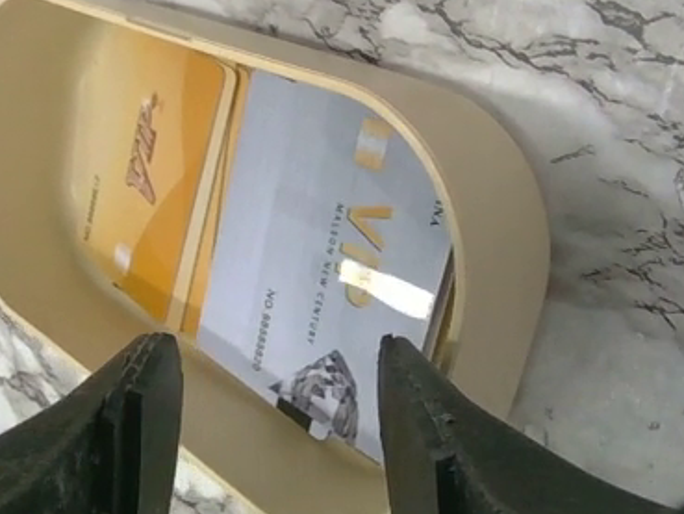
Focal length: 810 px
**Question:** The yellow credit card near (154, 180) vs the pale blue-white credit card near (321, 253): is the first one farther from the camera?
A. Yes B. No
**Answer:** A. Yes

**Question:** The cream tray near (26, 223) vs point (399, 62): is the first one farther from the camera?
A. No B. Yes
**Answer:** B. Yes

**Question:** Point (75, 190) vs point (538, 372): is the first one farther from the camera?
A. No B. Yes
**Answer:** B. Yes

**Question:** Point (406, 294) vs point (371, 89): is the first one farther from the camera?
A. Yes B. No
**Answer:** A. Yes

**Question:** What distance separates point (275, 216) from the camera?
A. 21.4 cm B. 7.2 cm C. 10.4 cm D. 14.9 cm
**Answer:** A. 21.4 cm

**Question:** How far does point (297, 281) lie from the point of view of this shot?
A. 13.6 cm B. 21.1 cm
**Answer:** B. 21.1 cm

